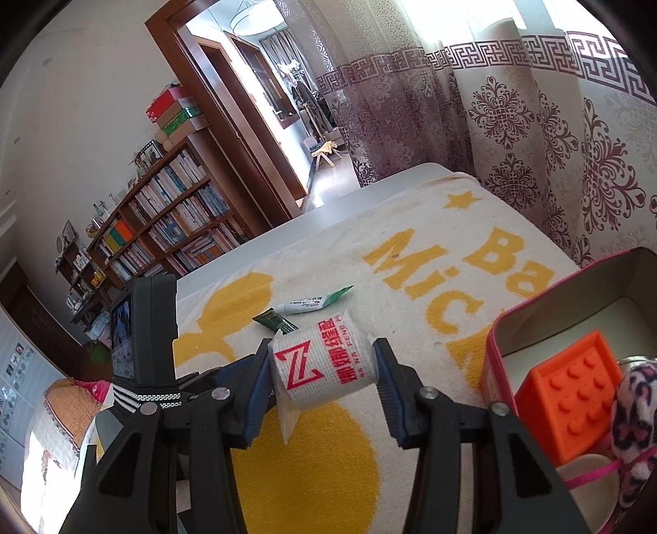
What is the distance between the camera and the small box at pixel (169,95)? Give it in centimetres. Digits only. 87.6
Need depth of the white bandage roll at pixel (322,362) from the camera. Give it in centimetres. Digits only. 9.2
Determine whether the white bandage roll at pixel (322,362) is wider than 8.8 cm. Nope
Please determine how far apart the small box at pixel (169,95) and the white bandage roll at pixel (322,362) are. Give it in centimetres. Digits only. 152.0
